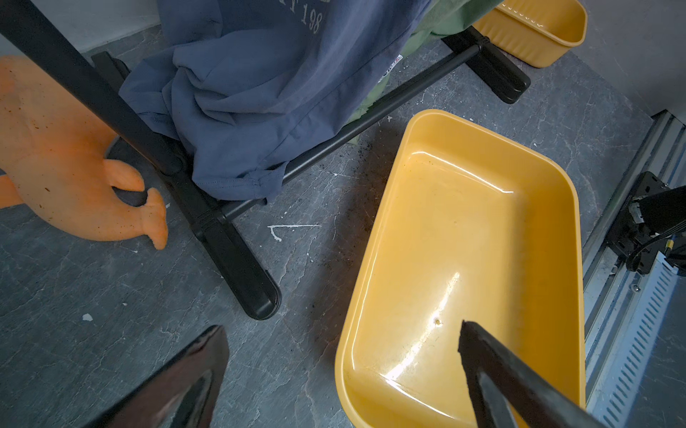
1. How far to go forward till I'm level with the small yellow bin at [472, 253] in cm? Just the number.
21.2
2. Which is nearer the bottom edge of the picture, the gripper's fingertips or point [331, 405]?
point [331, 405]
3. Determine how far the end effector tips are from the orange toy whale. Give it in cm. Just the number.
30.2
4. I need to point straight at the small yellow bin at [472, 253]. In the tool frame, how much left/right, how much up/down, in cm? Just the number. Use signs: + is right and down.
+18.5, +12.3
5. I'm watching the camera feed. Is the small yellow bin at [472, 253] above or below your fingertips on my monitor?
above
